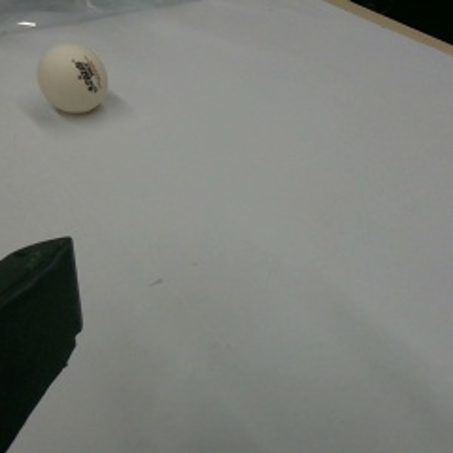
The ping-pong ball is roughly 3.8 centimetres across.
The ping-pong ball lies at roughly 23.0 centimetres from the camera.
